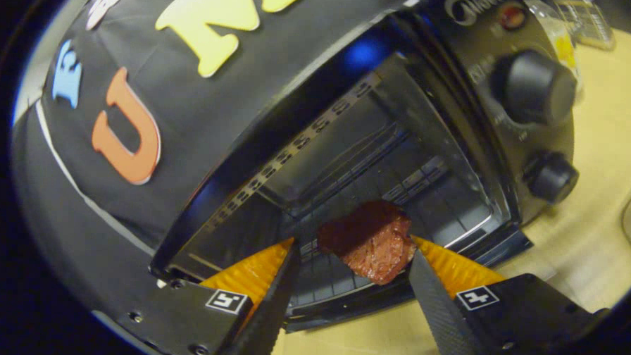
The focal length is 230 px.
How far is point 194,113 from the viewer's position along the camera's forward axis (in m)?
0.449

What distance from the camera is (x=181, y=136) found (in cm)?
47.6

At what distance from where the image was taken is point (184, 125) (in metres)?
0.463

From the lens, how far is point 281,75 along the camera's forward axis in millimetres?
409

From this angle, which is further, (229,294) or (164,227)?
(164,227)

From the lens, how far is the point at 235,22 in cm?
35.3

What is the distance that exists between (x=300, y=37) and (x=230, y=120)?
0.814 feet

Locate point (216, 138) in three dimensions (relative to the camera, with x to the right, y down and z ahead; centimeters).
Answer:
(-23.1, -9.5, 47.5)

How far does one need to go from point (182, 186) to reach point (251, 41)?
0.448 m

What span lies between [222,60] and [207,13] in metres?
0.160

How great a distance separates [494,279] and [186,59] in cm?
62.2

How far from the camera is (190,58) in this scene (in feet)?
1.278

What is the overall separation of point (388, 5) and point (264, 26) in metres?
0.267

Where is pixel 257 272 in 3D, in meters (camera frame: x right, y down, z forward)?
(-0.033, 0.059, 0.110)

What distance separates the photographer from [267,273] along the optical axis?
11.0 cm

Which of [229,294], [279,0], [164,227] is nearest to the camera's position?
[229,294]

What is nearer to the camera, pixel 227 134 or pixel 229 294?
pixel 229 294

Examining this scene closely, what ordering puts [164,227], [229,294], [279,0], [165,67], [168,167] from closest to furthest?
[229,294]
[279,0]
[165,67]
[168,167]
[164,227]

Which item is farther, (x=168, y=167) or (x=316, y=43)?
(x=168, y=167)

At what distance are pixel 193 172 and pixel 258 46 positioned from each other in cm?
37.8

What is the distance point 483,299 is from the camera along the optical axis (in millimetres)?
56

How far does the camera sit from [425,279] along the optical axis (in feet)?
0.325

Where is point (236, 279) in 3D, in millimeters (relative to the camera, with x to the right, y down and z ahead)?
(-42, 60, 99)
